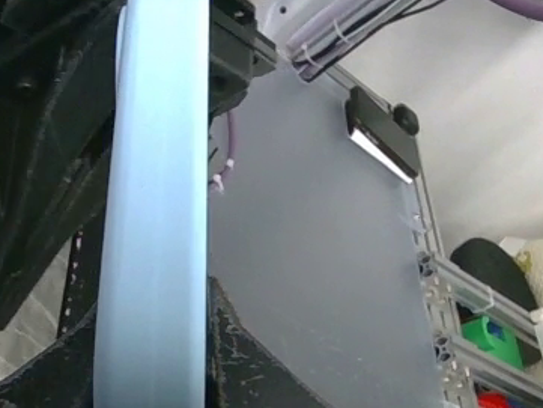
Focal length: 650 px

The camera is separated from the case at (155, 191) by 77 millimeters.
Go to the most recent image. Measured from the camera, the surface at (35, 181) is 187 millimeters away.
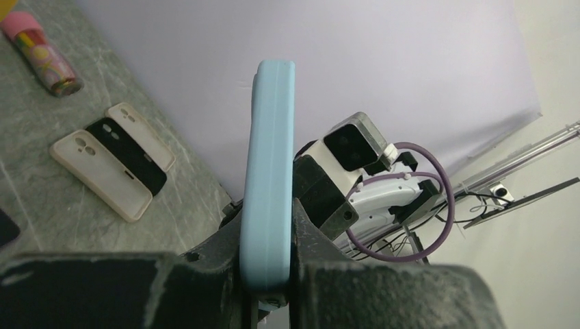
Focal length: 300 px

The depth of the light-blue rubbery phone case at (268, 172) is 83 millimeters.
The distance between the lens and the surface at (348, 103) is 758 millimeters.
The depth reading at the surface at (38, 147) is 378 millimeters.
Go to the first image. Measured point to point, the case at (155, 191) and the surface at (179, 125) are 10 millimeters apart.
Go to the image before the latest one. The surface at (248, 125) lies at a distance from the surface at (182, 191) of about 680 millimeters.
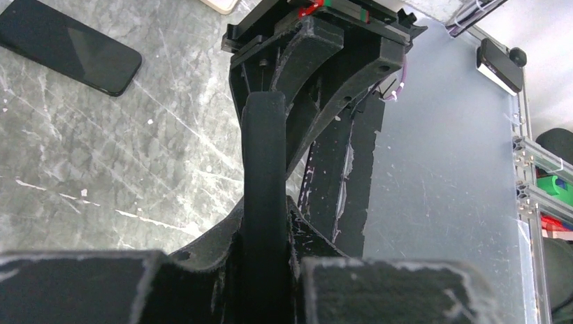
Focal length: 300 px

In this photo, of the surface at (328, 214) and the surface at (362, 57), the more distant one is the surface at (328, 214).
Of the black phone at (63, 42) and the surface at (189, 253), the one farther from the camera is the black phone at (63, 42).
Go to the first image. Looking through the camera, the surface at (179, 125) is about 83 millimeters away.
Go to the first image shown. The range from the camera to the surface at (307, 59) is 906 millimeters.
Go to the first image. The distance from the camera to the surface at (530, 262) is 1697 millimeters.
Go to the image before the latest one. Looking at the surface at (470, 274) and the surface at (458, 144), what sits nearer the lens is the surface at (470, 274).
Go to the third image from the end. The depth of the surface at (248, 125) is 752 millimeters.
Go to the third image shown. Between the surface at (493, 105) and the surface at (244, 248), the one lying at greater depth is the surface at (493, 105).
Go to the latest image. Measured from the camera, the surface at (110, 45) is 382 millimeters away.
